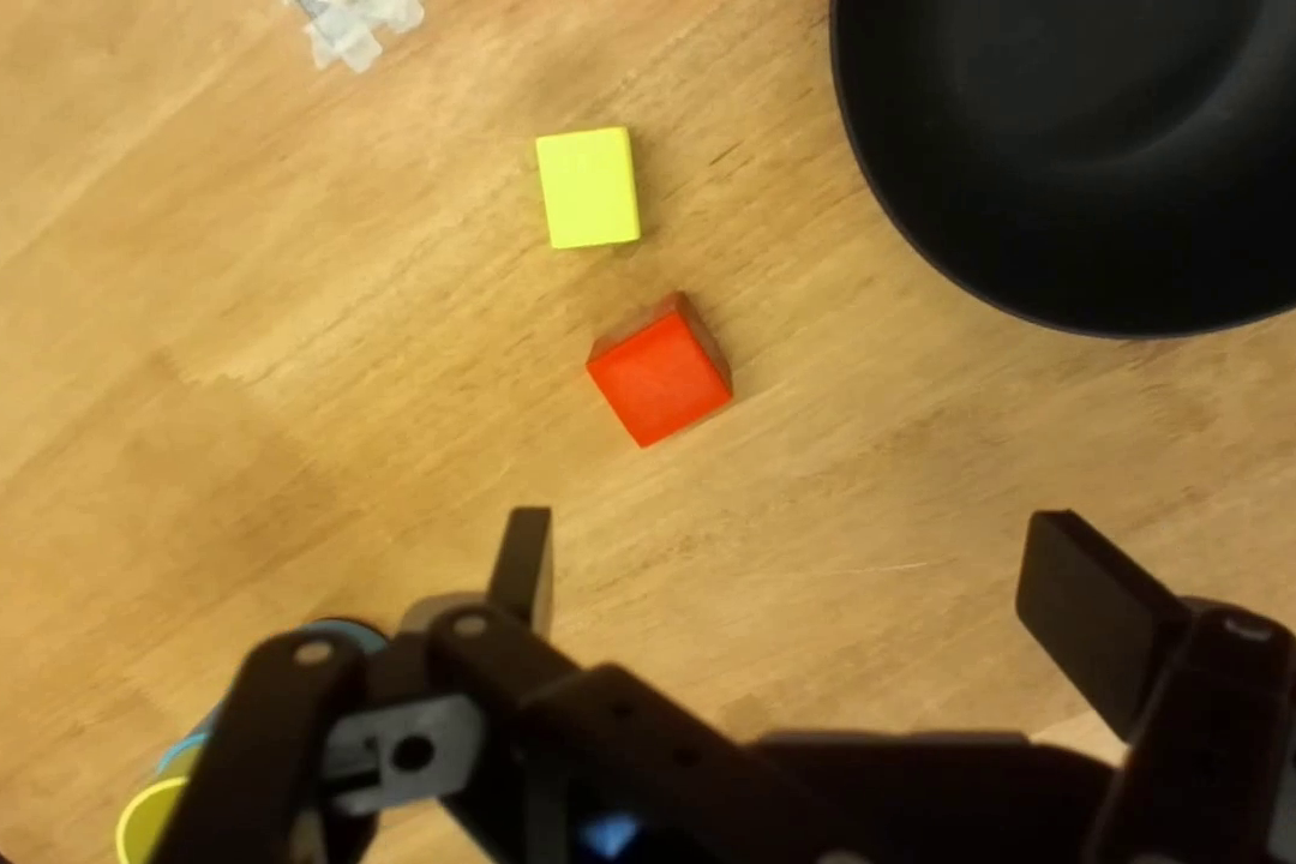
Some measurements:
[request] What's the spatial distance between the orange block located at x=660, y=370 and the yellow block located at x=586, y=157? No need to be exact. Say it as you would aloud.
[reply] Seven centimetres.
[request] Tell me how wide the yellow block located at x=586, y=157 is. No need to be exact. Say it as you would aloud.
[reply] Three centimetres.
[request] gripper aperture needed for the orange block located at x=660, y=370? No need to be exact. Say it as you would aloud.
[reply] Four centimetres.
